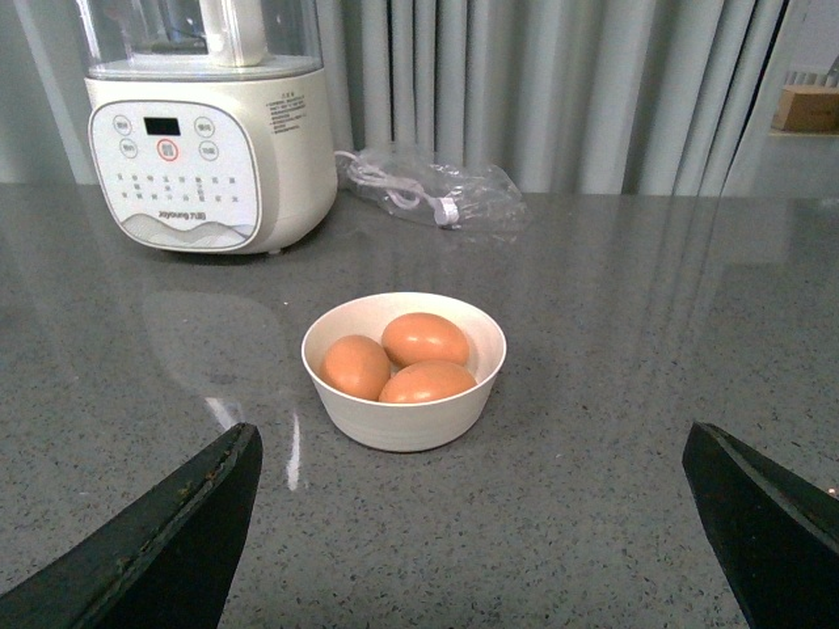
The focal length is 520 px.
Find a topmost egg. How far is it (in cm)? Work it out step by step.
Position in the image: (422, 338)
Opposite edges: (382, 340), (467, 338)
Size in the image = √((467 - 382)² + (340 - 338)²) = 85 px
Actual size ≈ 5.5 cm
Depth = focal length · actual size / size in the image = 520 · 5.5 / 85 = 33.6 cm
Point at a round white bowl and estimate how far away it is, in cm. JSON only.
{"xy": [404, 426], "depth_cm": 27.2}
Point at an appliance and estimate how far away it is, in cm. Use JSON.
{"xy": [211, 138], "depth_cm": 43.2}
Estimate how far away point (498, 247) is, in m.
0.556
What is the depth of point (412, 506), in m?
0.262
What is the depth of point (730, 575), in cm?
8.7
